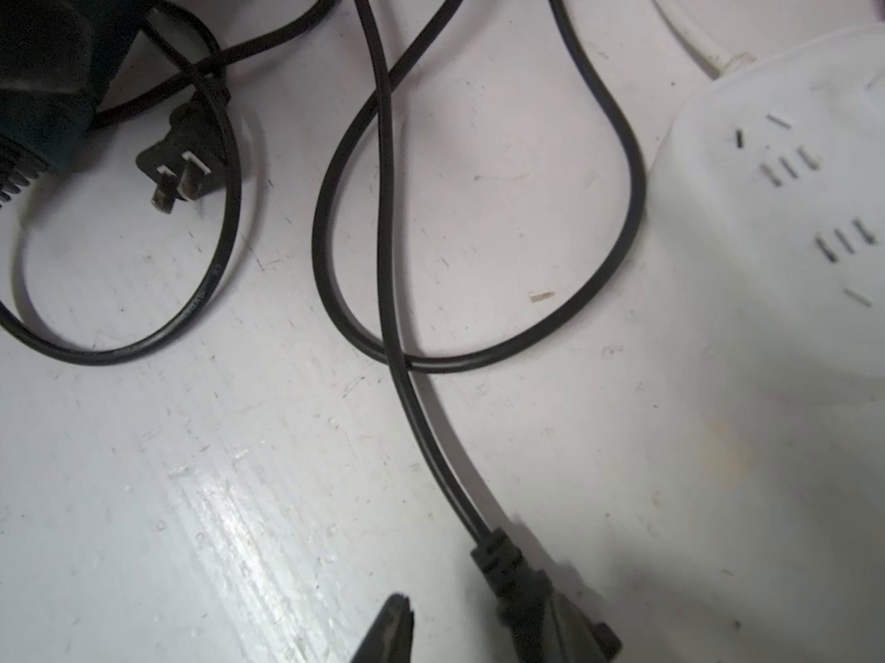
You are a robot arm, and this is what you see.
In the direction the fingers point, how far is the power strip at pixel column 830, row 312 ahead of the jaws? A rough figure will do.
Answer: ~4 centimeters.
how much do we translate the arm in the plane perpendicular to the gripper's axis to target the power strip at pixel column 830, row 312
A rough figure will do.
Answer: Right: 9 centimeters; up: 5 centimeters.
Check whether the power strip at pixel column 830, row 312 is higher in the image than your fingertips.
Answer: Yes.
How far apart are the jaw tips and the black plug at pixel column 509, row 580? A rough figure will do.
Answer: ~2 centimeters.
